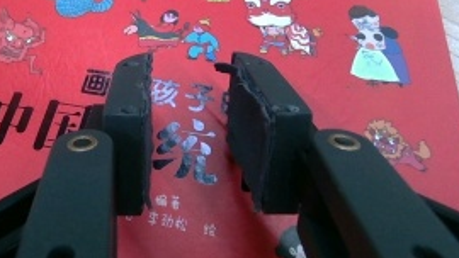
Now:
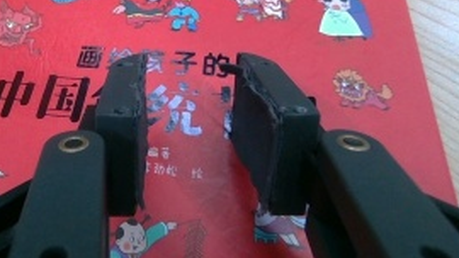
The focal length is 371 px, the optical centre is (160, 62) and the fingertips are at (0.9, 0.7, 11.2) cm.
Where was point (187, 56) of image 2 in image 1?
[204, 91]
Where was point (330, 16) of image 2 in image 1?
[363, 56]
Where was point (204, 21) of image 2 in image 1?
[224, 50]
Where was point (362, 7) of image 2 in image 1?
[399, 48]
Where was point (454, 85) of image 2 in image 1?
out of view
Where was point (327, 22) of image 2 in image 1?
[359, 63]
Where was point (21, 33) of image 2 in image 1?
[21, 48]
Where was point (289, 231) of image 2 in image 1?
out of view
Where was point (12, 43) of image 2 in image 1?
[11, 58]
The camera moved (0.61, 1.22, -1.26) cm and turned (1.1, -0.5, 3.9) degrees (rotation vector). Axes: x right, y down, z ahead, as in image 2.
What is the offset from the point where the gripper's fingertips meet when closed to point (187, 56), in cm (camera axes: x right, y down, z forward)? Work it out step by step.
In image 1: (204, 91)
Lens distortion: small
Without the rotation = (204, 91) rotated by (-1.1, 0.5, -3.9) degrees = (209, 95)
Parallax in y = 95 - 56 = 39 px
Pixels from centre = 95 - 62 = 33 px
Depth = (focal length * move down - pixels from centre * move ahead) / parallax = (371 * 1.22 - 33 * (-1.26)) / 39 = (452.62 - (-41.58)) / 39 = 494.2 / 39 = 12.7 cm
Right of the camera = (x - centre x) * depth / focal length = (187 - 160) * 12.7 / 371 = 0.9 cm
Down from the camera = (y - centre y) * depth / focal length = (56 - 62) * 12.7 / 371 = -0.2 cm
From the fingertips = (right, down, depth) - fingertips = (0.9, -0.2, 12.7) - (0.9, 0.7, 11.2) = (0.0, -0.9, 1.5) cm
Would closing now pinch that exact spot? no
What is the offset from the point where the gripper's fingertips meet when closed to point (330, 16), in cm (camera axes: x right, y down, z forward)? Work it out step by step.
In image 1: (363, 56)
Lens distortion: small
Without the rotation = (363, 56) rotated by (-1.1, 0.5, -3.9) degrees = (366, 49)
Parallax in x = 366 - 330 = 36 px
Pixels from centre = 366 - 160 = 206 px
Depth = (focal length * move right - pixels from centre * move ahead) / parallax = (371 * 0.61 - 206 * (-1.26)) / 36 = (226.31 - (-259.56)) / 36 = 485.87 / 36 = 13.5 cm
Right of the camera = (x - centre x) * depth / focal length = (330 - 160) * 13.5 / 371 = 6.2 cm
Down from the camera = (y - centre y) * depth / focal length = (16 - 62) * 13.5 / 371 = -1.7 cm
From the fingertips = (right, down, depth) - fingertips = (6.2, -1.7, 13.5) - (0.9, 0.7, 11.2) = (5.3, -2.4, 2.3) cm
Would closing now pinch that exact spot? no
